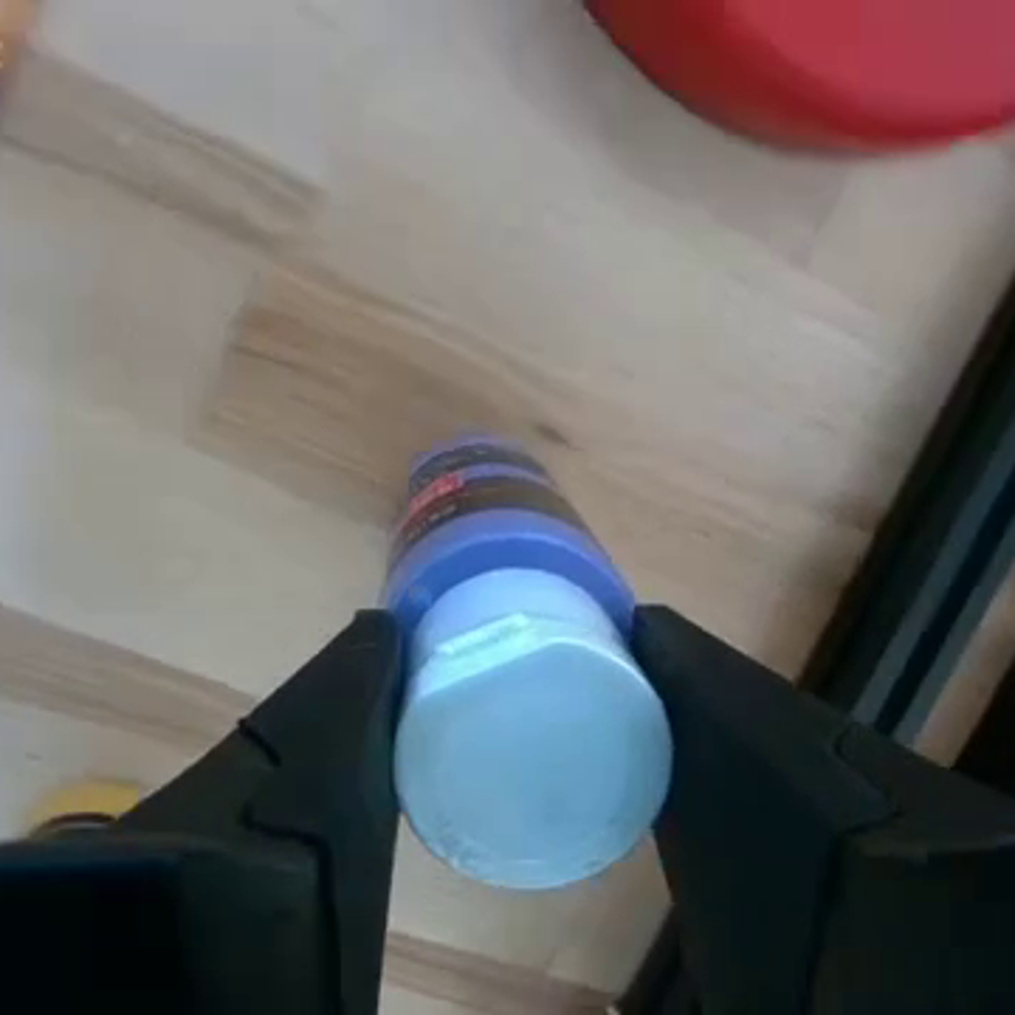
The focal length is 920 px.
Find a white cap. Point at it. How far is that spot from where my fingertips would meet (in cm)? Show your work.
Where the fingertips would meet: at (537, 656), depth ≈ 10.9 cm
White cap: at (531, 771), depth ≈ 8.5 cm
Ahead = object depth - fingertip depth = 8.5 - 10.9 = -2.4 cm
Right of the fingertips ≈ -0.3 cm
Down from the fingertips ≈ 0.7 cm
Distance = √(ahead² + right² + down²) = √((-2.4)² + (-0.3)² + 0.7²) = 2.5 cm
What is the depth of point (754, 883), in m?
0.075
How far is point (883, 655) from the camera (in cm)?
19.9
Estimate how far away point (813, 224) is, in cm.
19.3
